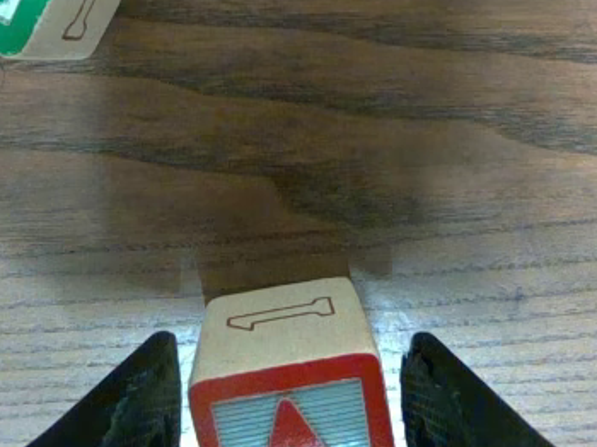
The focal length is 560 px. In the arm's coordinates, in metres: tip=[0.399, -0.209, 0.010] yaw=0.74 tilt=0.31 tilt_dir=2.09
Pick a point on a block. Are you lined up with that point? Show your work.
Block: at (289, 406)
Where the gripper would land: (281, 365)
Error right in the picture: about 0.000 m
Error up in the picture: about 0.000 m
Picture right, in the arm's axes = (cos(yaw), sin(yaw)) = (cos(0.74), sin(0.74)) = (0.738, 0.674)
Picture up, in the arm's axes = (-sin(yaw), cos(yaw)) = (-0.674, 0.738)
Move = error right * picture right + error up * picture up = 0.000 * (0.738, 0.674) + 0.000 * (-0.674, 0.738) = (0.000, 0.000) m
Target = tip + move = (0.399, -0.209) + (0.000, 0.000) = (0.399, -0.209) m
Length of the move = sqrt(0.000^2 + 0.000^2) = 0.000 m
Lined up (within 0.02 m)? 0.000 < 0.02, so yes
